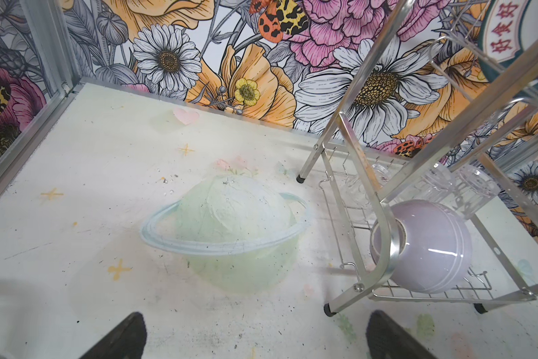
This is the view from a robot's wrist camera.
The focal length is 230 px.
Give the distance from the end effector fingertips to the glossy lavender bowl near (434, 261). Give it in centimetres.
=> 25.8
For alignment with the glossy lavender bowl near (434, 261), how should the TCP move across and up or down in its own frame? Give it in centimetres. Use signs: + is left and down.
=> [-20.1, 8.9]
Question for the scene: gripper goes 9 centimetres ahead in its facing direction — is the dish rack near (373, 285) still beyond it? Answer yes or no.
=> Yes
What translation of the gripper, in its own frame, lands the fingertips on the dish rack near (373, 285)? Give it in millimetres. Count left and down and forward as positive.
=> [-125, 101, 114]
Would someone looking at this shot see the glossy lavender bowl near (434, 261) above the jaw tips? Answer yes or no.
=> Yes
